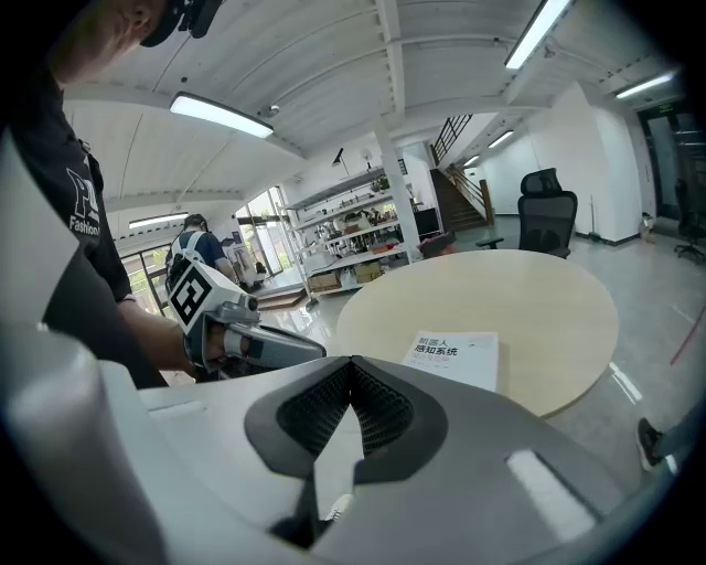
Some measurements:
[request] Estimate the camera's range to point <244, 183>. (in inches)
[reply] 119.3
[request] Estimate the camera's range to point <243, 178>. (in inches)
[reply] 110.0
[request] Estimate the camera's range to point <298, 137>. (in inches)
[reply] 88.2
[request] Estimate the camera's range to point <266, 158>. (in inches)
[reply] 97.5
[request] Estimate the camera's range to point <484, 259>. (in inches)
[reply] 27.9
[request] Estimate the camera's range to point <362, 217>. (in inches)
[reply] 104.1
